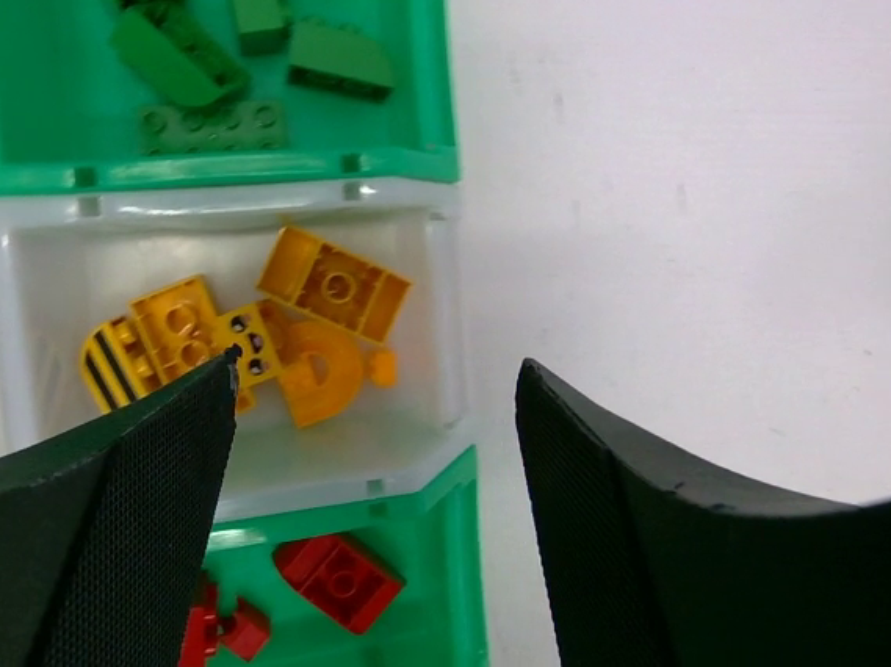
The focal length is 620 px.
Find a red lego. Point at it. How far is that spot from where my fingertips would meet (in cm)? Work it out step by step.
Where the fingertips would meet: at (374, 368), depth ~ 14.9 cm
Red lego: at (332, 572), depth ~ 28.8 cm
Forward = object depth - fingertip depth = 28.8 - 14.9 = 13.9 cm
Right of the fingertips ~ -2.5 cm
Down from the fingertips ~ 11.3 cm
Distance = sqrt(forward**2 + right**2 + down**2) = sqrt(13.9**2 + (-2.5)**2 + 11.3**2) = 18.1 cm
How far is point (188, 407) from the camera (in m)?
0.12
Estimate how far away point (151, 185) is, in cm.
20.6
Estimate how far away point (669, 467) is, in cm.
8.3
